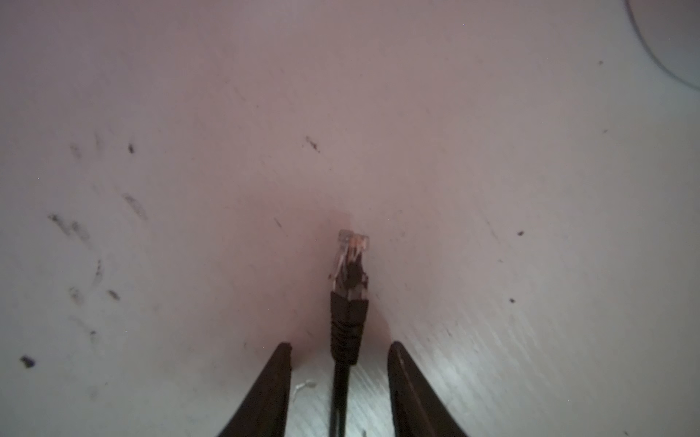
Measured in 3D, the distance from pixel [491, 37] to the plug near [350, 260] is 100 millimeters.
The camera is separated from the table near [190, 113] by 97 millimeters.
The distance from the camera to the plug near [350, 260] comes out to 91 millimeters.
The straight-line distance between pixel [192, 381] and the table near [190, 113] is 100 millimeters.
